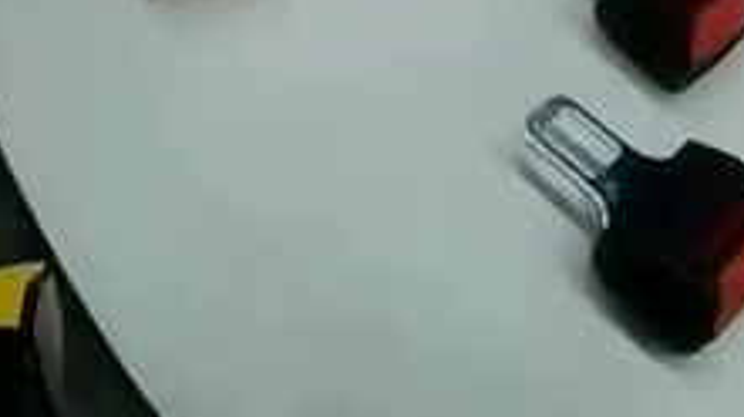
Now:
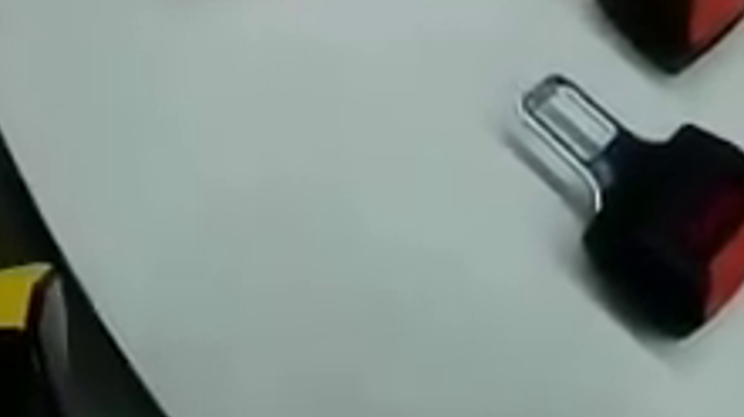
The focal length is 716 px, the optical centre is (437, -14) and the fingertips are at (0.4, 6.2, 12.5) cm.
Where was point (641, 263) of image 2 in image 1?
[651, 278]
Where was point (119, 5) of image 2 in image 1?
[124, 37]
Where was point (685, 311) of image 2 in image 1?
[695, 325]
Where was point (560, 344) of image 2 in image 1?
[569, 362]
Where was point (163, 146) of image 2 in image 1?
[169, 173]
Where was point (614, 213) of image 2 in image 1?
[622, 230]
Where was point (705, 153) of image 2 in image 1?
[710, 168]
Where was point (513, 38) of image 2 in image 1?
[515, 62]
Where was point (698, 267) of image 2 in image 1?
[708, 280]
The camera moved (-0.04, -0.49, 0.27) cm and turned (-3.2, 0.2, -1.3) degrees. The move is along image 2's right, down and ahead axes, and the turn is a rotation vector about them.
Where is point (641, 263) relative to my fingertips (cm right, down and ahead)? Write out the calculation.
Same point in image 1: (651, 278)
Lens distortion: too large to triangulate
Depth by eye ≈ 18.7 cm
Right of the camera ≈ 5.8 cm
Down from the camera ≈ 7.9 cm
Offset = (right, down, depth) - fingertips = (5.8, 7.9, 18.7) - (0.4, 6.2, 12.5) = (5.4, 1.7, 6.2) cm
Between the fingers? no
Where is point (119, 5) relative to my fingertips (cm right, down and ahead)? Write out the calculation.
Same point in image 1: (124, 37)
Lens distortion: too large to triangulate
Depth by eye ≈ 25.1 cm
Right of the camera ≈ -12.0 cm
Down from the camera ≈ 0.7 cm
Offset = (right, down, depth) - fingertips = (-12.0, 0.7, 25.1) - (0.4, 6.2, 12.5) = (-12.4, -5.5, 12.6) cm
Between the fingers? no
